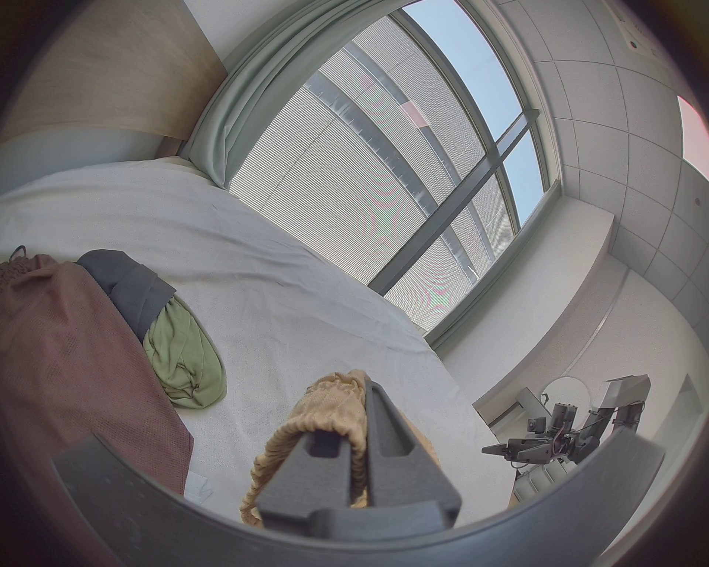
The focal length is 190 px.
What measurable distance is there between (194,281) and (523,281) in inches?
100.80

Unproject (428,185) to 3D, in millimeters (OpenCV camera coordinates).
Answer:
(579, -763, 1332)

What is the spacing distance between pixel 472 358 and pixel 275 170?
2354 mm

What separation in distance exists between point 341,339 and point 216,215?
58.8 cm

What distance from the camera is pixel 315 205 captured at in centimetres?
112.9

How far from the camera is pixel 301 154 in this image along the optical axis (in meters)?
0.93

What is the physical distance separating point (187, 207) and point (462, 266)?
206.2 centimetres

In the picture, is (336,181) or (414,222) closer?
(336,181)

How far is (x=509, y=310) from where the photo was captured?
1.69 m

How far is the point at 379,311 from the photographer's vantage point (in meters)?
1.11

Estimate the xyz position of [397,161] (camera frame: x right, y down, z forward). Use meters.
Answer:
(0.291, -0.835, 1.148)

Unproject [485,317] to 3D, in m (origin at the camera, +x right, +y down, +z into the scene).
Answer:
(1.436, 0.370, 1.839)

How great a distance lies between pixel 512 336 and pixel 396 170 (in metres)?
1.90

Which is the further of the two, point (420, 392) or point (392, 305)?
point (392, 305)

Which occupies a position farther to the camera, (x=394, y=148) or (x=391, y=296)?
(x=391, y=296)

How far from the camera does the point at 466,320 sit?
6.407 ft

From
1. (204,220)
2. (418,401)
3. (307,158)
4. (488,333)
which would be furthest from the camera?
(488,333)

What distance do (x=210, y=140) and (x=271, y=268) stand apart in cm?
71.0

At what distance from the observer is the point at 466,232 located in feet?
5.15

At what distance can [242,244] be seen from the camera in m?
0.55

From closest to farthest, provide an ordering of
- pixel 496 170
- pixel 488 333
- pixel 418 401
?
pixel 418 401
pixel 496 170
pixel 488 333

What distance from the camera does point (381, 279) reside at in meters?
1.58

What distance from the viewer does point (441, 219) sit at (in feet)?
4.62
